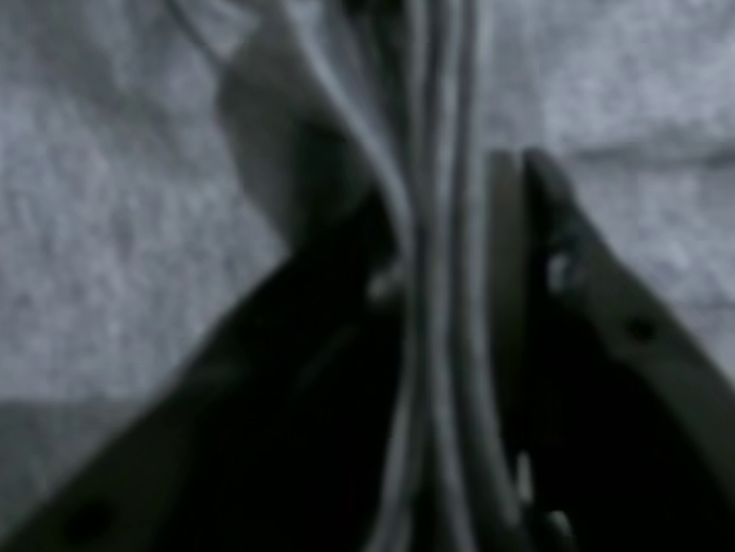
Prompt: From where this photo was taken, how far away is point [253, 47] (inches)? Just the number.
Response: 4.7

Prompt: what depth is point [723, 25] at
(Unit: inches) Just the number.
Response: 5.9

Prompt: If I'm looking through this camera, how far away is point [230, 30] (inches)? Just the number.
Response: 4.7

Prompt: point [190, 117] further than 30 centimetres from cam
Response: No

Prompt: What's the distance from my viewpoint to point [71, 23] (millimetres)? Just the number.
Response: 119

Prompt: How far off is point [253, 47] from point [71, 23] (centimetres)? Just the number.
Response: 2.5

